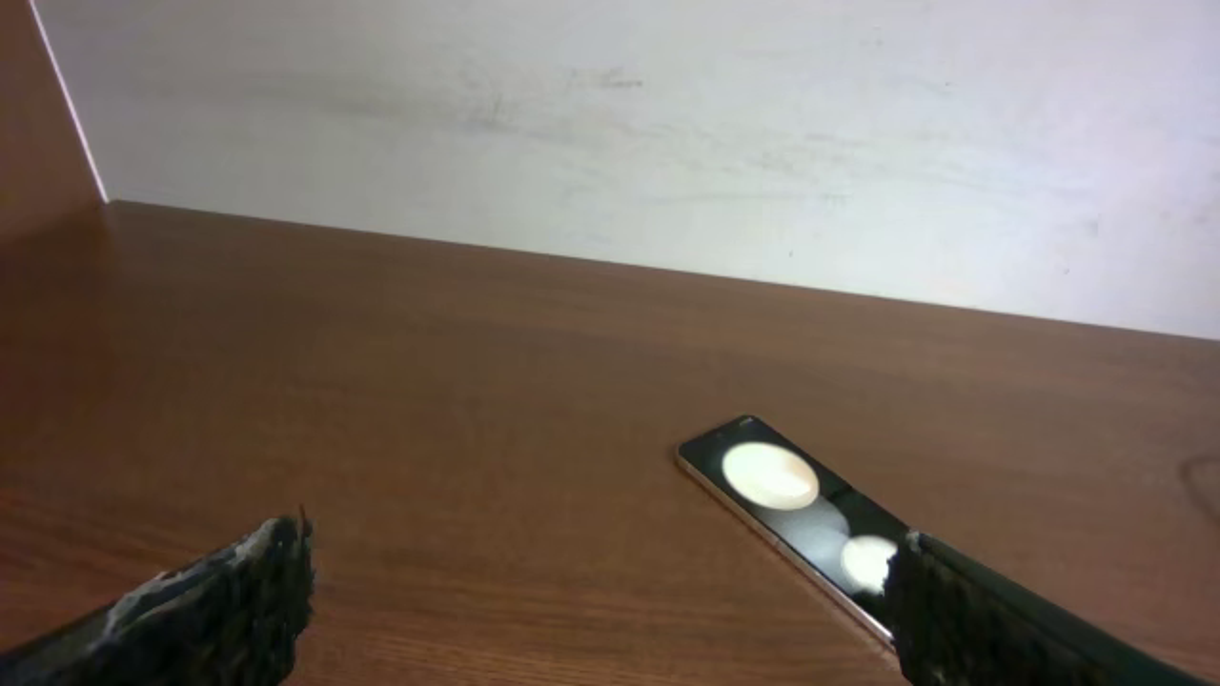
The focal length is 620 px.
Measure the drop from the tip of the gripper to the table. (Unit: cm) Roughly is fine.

17 centimeters.

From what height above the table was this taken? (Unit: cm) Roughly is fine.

25 centimeters.

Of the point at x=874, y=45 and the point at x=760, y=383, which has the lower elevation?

The point at x=760, y=383.

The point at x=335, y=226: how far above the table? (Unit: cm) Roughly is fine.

0 centimeters.

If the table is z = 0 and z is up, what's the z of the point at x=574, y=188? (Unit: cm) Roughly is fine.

7 centimeters.

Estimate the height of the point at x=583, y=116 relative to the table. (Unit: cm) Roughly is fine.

14 centimeters.

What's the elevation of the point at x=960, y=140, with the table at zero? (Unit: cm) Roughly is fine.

16 centimeters.

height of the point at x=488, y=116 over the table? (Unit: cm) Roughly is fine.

13 centimeters.

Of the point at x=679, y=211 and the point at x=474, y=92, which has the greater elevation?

The point at x=474, y=92.

